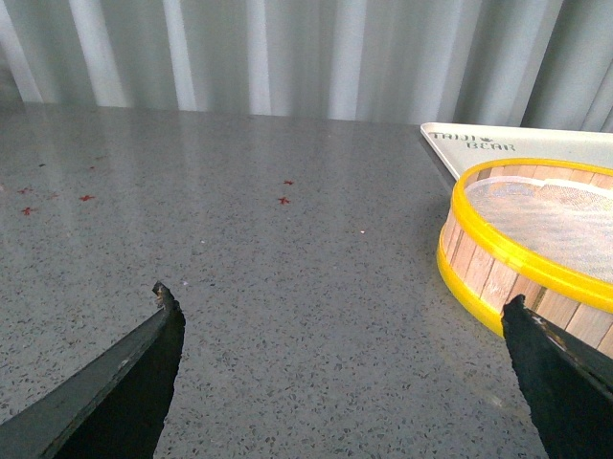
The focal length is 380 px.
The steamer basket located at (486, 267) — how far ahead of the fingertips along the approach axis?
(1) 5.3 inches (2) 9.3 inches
(1) 5.3 inches
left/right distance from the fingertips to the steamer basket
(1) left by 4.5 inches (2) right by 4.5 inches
(2) right by 4.5 inches
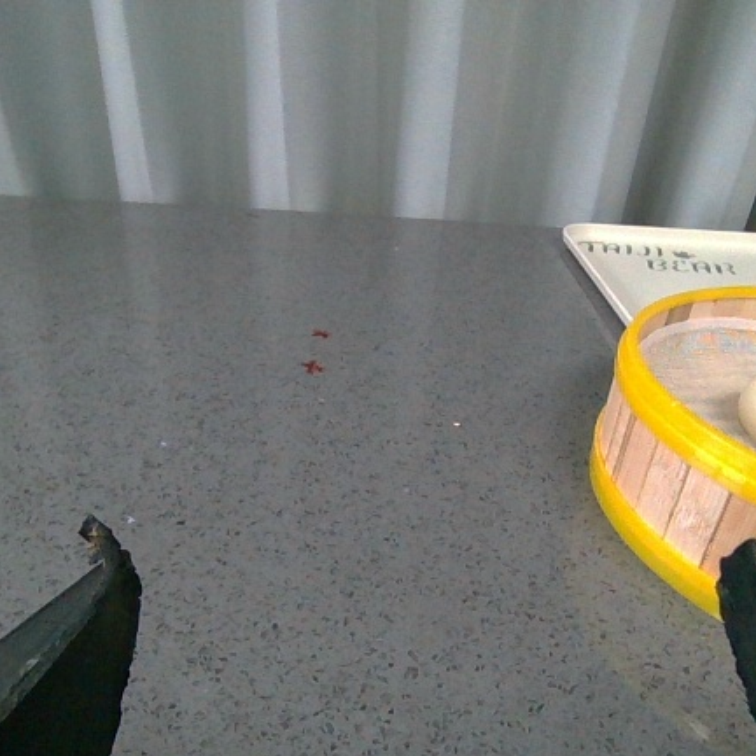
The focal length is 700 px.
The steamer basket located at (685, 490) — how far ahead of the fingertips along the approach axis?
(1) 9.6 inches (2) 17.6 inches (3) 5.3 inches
(3) 5.3 inches
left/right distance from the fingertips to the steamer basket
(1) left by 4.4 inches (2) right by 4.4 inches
(2) right by 4.4 inches
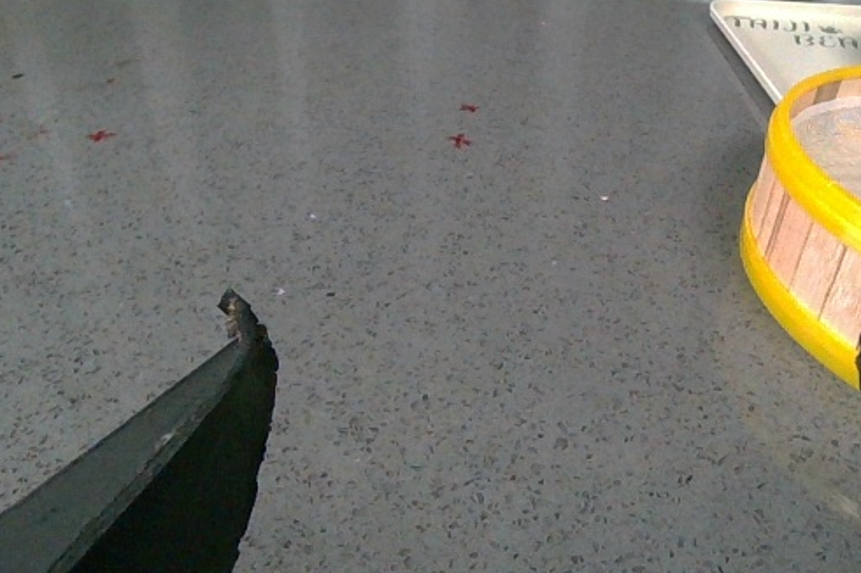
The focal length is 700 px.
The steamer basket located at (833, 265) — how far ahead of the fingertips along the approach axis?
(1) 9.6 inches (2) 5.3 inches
(2) 5.3 inches
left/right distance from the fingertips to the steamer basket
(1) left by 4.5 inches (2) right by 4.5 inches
(2) right by 4.5 inches
